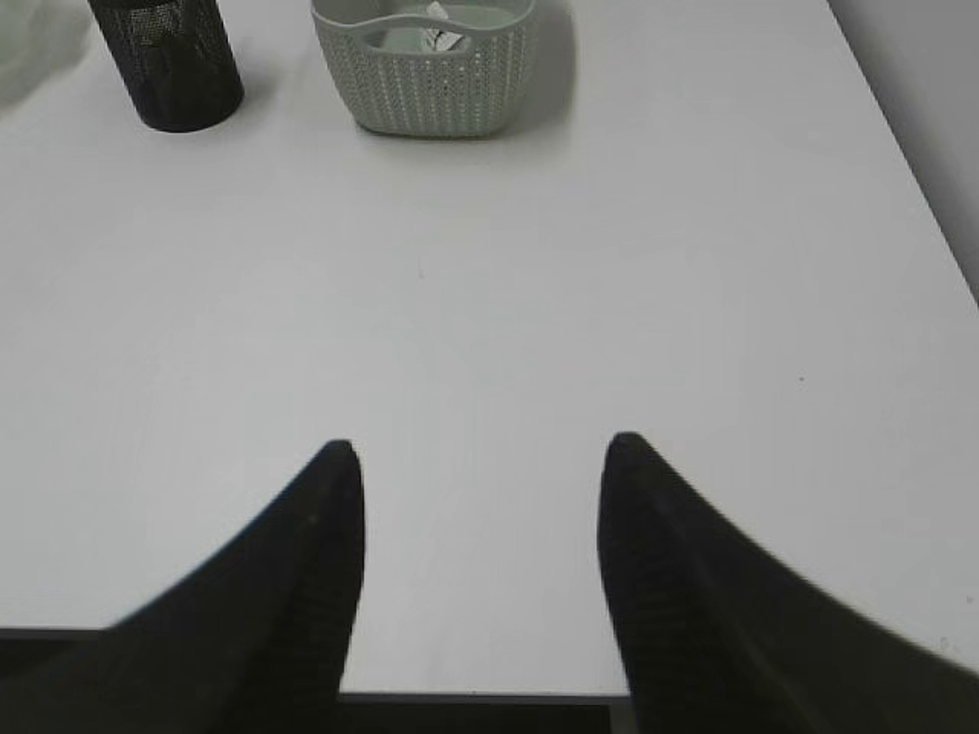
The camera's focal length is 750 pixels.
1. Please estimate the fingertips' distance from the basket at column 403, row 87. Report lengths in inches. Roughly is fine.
16 in
